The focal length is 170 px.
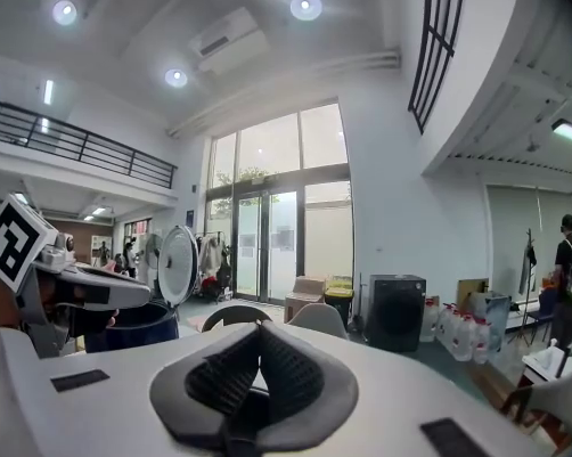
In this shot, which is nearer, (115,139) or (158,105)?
(115,139)

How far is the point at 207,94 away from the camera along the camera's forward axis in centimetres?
401.3

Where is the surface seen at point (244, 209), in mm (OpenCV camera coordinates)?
(-1102, -526, 4541)

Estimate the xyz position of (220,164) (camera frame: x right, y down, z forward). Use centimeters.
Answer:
(-202.0, -204.8, 508.4)

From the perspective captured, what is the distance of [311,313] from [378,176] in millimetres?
3007

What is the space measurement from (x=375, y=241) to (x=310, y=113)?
358.4 cm

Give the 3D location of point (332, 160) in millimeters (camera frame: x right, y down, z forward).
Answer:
(1069, -1556, 3852)

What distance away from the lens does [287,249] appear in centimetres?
397.9

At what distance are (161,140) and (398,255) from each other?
7.434 m

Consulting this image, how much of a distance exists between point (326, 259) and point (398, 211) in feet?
5.505

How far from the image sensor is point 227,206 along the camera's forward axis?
15.510 ft

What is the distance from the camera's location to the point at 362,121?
3.411 m

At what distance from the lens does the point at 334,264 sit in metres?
3.565

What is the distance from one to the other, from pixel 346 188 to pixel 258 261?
8.726 ft

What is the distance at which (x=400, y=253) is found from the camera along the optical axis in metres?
2.854

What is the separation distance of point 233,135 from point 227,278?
4428 mm

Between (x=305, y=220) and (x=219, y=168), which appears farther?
(x=219, y=168)

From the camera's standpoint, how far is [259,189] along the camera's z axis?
438.5 cm

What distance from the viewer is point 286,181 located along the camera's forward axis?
4.145m

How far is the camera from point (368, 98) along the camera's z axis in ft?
11.207
